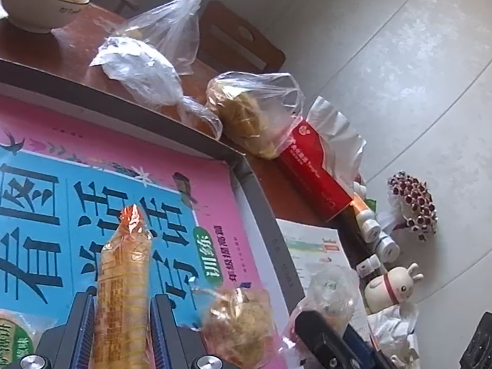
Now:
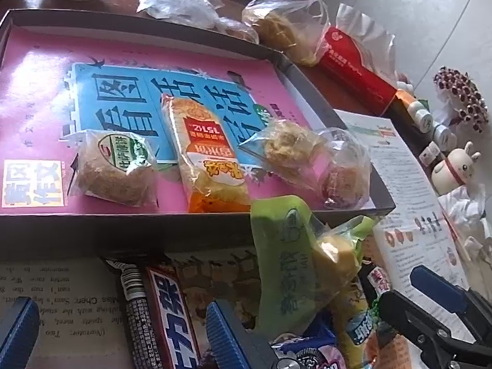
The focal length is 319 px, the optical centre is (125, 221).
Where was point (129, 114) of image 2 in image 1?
[32, 245]
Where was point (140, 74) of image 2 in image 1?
[64, 173]
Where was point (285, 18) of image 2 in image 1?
[255, 104]
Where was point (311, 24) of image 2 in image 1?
[281, 114]
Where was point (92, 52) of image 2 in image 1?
[13, 124]
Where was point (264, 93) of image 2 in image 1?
[210, 209]
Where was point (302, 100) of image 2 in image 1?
[252, 222]
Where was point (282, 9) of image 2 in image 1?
[256, 92]
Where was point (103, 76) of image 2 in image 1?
[14, 171]
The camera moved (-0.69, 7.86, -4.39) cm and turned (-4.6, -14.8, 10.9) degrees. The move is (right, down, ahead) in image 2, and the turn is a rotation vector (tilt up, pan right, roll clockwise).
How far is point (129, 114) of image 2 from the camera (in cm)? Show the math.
Same point in image 1: (32, 245)
Lens distortion: small
With the camera's turn undone = (32, 245) rotated by (4.6, 14.8, -10.9) degrees = (120, 228)
Parallax in y = 228 - 114 = 114 px
Pixels from centre = 228 - 221 = 7 px
Depth = (focal length × move down - pixels from centre × move ahead) / parallax = (319 × 7.86 - 7 × (-4.39)) / 114 = (2507.34 - (-30.73)) / 114 = 2538.07 / 114 = 22.3 cm
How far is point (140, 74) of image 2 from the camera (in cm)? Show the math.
Same point in image 1: (64, 173)
Lens distortion: too large to triangulate
Depth ≈ 24.7 cm
